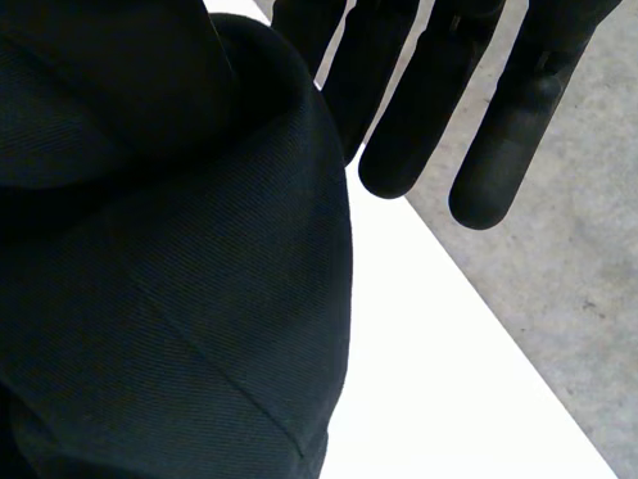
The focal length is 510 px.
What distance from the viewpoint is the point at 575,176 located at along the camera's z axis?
0.607m

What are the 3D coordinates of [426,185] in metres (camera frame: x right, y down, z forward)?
(0.153, -0.077, 0.716)

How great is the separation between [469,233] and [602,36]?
0.288 meters

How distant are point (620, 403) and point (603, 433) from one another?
52mm

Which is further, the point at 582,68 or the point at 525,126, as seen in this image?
the point at 582,68

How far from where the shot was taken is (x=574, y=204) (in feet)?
2.017

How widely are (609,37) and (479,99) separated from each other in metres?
0.160

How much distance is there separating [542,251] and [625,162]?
0.146m

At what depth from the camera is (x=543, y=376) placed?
27.38 inches

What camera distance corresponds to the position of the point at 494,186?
0.122 m

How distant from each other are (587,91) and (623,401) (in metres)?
0.391

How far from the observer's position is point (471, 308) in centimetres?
66.3

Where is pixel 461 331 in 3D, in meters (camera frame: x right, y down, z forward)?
(0.175, 0.113, 0.626)

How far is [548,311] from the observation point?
0.667 meters

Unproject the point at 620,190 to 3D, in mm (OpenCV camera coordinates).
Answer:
(353, -57, 583)

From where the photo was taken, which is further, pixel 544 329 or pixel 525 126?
pixel 544 329

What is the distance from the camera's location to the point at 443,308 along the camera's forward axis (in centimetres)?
62.7

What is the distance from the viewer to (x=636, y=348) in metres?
0.619

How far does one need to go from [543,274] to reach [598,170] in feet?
0.489

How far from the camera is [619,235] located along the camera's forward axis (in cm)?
59.7
